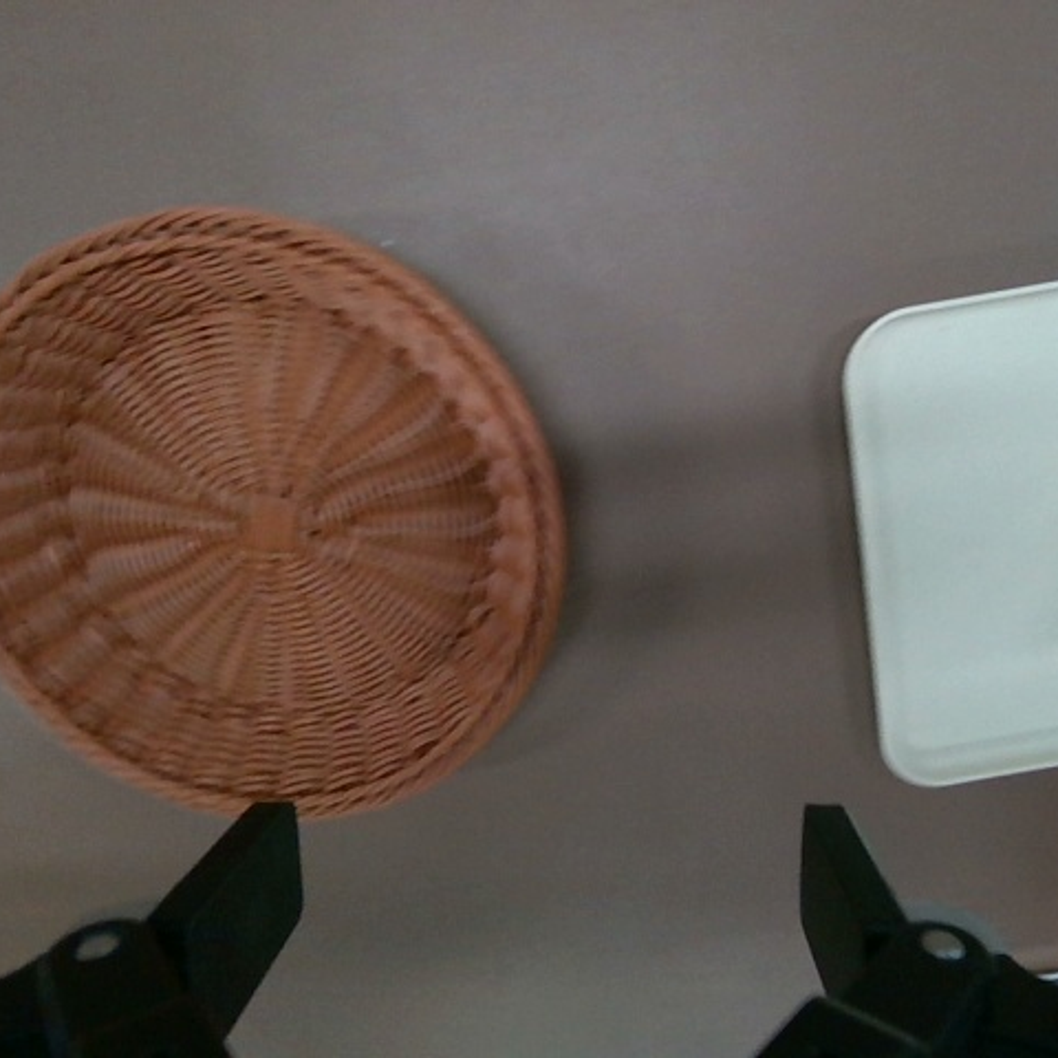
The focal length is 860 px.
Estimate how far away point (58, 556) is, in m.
0.431
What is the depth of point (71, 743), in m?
0.422
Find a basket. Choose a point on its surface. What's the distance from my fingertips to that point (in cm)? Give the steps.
Where the fingertips would meet: at (557, 814), depth ≈ 16.3 cm
Basket: at (245, 497), depth ≈ 43.1 cm
Ahead = object depth - fingertip depth = 43.1 - 16.3 = 26.8 cm
Right of the fingertips ≈ -17.8 cm
Down from the fingertips ≈ -7.4 cm
Total distance = √(ahead² + right² + down²) = √(26.8² + (-17.8)² + (-7.4)²) = 33.0 cm
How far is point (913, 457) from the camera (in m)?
0.438
